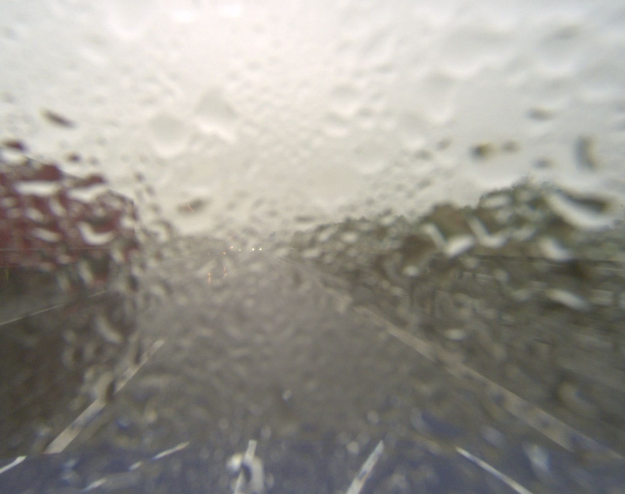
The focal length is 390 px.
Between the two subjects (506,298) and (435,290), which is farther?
(435,290)

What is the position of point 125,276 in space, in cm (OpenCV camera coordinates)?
(-880, 137, 1682)

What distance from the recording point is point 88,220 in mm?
12859

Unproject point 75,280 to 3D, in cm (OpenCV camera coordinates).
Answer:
(-793, 112, 1177)

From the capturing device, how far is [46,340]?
20.5 ft

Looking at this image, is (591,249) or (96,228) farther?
(591,249)

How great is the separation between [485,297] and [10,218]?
34.6 feet

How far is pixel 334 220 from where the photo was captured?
3.19 metres

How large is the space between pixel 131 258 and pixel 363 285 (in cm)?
1118

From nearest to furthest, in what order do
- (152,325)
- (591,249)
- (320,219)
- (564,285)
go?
(320,219) < (564,285) < (152,325) < (591,249)

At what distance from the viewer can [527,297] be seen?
1186 cm

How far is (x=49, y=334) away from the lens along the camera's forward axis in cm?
670

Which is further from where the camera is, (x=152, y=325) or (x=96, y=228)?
(x=96, y=228)

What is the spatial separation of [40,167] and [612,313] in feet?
46.6

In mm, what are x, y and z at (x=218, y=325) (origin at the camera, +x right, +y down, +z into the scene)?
(-1999, 1604, 7696)

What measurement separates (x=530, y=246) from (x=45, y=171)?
55.2m

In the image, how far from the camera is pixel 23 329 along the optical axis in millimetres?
7153

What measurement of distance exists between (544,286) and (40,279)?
11286mm

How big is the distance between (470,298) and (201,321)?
5450 millimetres

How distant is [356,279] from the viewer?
1691 centimetres

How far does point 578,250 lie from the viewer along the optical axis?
165 feet

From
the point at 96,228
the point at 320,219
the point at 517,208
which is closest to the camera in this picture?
the point at 320,219

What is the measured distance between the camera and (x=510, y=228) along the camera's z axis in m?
64.0
